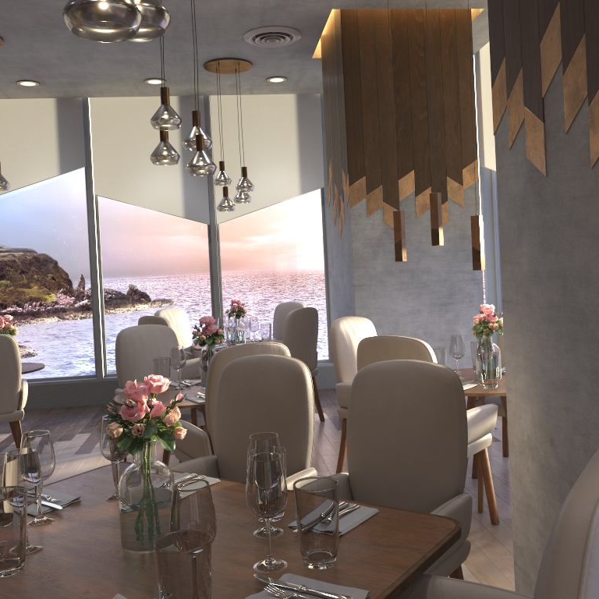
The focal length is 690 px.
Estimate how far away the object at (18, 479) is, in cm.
168.0
